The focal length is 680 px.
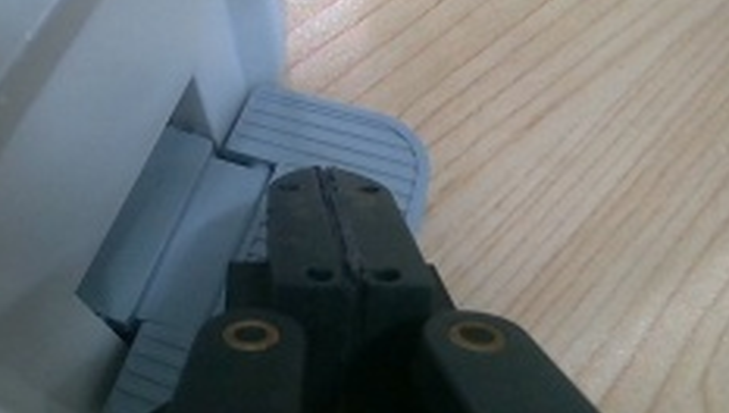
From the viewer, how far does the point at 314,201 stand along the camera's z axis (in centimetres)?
9.4

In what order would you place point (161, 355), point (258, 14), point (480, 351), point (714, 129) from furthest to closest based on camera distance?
point (714, 129) > point (258, 14) > point (161, 355) > point (480, 351)

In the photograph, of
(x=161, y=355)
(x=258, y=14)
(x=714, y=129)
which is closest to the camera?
(x=161, y=355)

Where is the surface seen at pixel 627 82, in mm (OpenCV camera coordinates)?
(51, -25, 144)

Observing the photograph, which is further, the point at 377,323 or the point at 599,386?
the point at 599,386

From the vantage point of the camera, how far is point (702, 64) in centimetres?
14.6

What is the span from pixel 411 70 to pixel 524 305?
55 millimetres

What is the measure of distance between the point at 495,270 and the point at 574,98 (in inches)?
1.62

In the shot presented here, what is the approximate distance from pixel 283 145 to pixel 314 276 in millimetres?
36

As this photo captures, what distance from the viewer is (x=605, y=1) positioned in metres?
0.155

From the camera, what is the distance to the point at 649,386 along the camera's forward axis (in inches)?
4.59

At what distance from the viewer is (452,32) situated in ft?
0.499

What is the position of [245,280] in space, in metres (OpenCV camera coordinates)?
(-0.015, 0.009, 0.084)

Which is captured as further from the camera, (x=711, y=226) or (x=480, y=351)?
(x=711, y=226)

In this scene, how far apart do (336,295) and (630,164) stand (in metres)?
0.081

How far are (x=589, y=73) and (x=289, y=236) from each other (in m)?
0.087

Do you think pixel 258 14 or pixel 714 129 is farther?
pixel 714 129

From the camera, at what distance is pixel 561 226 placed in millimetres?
130

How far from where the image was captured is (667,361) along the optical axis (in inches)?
4.67

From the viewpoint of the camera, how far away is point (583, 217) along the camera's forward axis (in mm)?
131

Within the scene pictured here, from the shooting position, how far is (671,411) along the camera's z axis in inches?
4.52

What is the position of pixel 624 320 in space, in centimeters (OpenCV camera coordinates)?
(4.2, 1.9, 12.2)
